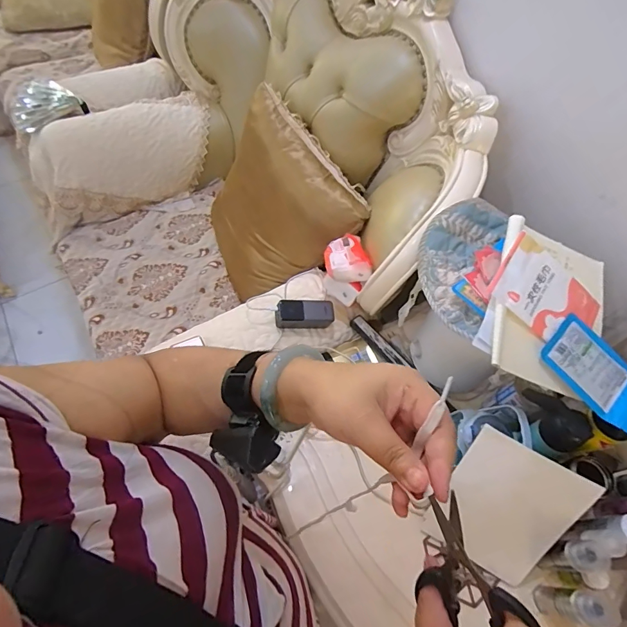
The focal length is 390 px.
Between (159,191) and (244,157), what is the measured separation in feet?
1.570

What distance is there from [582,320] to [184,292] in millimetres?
1016

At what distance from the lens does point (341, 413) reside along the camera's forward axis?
27.1cm

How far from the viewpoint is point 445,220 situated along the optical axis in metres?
0.693

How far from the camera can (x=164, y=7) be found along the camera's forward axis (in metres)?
1.347

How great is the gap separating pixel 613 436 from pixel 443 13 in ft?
2.751

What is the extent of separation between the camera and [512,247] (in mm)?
635

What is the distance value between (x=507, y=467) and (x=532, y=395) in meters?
0.140

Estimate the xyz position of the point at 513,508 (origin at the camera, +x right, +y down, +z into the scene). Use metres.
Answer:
(0.346, 0.338, 0.688)

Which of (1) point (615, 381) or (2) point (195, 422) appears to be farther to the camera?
(1) point (615, 381)

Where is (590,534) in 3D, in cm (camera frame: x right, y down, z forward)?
(46.6, 37.1, 67.4)

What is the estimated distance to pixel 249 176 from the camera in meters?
1.094

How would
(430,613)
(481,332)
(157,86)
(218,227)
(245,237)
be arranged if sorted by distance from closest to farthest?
1. (430,613)
2. (481,332)
3. (245,237)
4. (218,227)
5. (157,86)

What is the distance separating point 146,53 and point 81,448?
1.923m

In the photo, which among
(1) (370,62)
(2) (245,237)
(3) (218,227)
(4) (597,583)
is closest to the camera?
(4) (597,583)

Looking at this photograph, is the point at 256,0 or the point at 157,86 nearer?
the point at 256,0

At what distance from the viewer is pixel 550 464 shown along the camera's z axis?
0.641 m

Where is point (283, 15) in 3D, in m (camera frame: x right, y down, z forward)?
(-0.085, -0.829, 1.073)

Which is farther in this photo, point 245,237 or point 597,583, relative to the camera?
point 245,237

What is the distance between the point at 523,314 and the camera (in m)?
0.625

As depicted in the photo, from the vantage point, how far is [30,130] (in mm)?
1282

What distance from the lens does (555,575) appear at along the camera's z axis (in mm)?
731

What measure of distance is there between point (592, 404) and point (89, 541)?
0.695m
